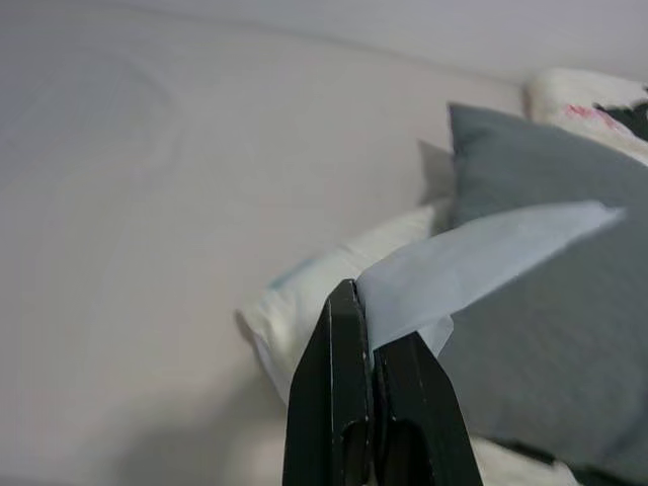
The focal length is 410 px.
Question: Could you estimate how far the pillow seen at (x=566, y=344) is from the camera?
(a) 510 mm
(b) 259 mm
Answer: b

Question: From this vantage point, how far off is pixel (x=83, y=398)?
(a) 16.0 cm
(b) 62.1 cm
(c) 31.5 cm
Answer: c

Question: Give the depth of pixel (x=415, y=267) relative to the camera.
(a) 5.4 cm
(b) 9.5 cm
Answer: b

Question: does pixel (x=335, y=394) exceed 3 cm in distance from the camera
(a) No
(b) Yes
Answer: b

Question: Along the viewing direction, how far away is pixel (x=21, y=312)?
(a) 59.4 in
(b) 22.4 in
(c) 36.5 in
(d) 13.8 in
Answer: d

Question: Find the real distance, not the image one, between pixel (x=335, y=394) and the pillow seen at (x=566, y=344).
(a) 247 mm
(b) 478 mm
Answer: a

